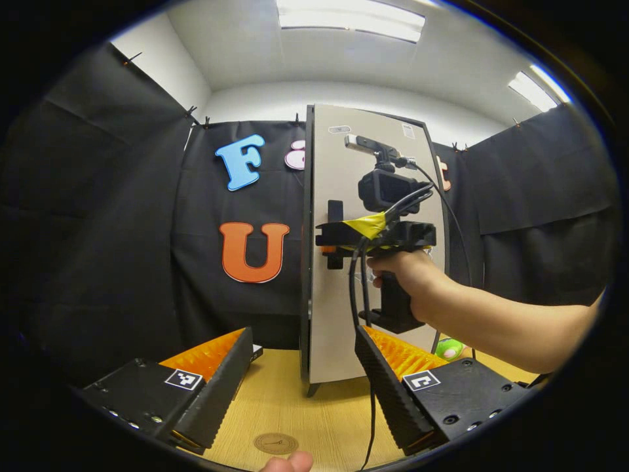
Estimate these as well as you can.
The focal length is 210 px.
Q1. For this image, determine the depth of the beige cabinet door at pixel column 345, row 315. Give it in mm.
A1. Approximately 436 millimeters

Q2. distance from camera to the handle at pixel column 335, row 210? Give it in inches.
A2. Approximately 17.7 inches

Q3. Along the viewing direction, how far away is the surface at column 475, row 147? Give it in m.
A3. Approximately 1.018 meters

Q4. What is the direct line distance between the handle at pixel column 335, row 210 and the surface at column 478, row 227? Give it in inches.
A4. Approximately 45.3 inches

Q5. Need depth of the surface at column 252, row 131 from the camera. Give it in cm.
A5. Approximately 102.4 centimeters

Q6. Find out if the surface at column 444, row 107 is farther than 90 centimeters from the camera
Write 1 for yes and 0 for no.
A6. 1

